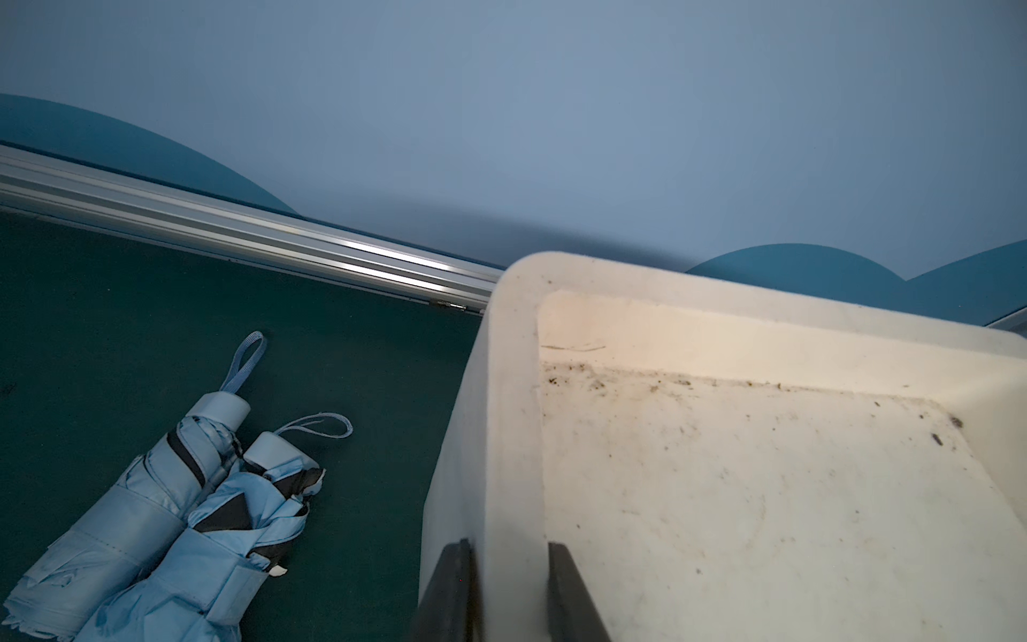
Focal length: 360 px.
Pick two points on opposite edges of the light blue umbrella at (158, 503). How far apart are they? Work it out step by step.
Physical span ~ 5.9 cm
Endpoints: (124, 471), (184, 528)
Span in pixels = sqrt((184 - 124)**2 + (528 - 471)**2) = 83 px
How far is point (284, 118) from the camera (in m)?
0.297
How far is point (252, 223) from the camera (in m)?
0.332
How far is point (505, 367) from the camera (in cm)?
10.3
